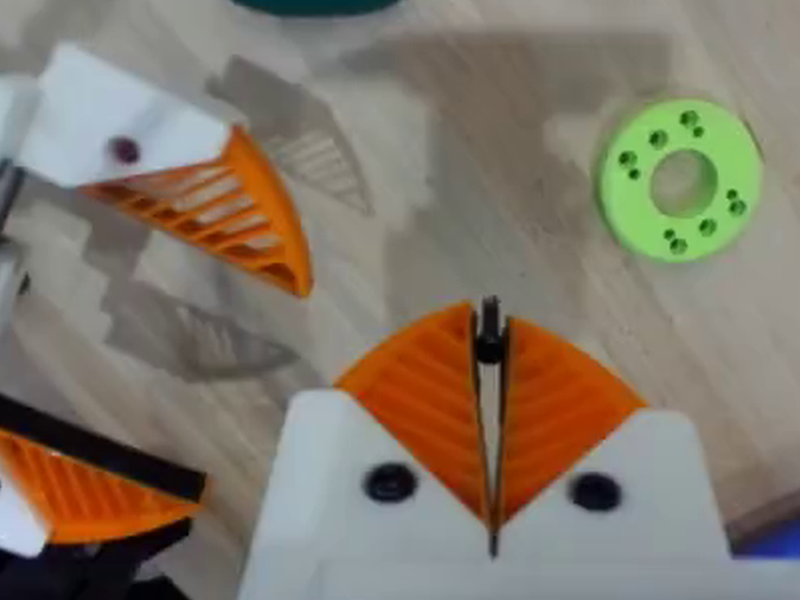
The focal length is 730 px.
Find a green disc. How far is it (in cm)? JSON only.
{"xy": [676, 125], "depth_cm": 38.7}
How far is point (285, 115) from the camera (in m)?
0.391
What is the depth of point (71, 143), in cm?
21.5
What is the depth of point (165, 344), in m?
0.425
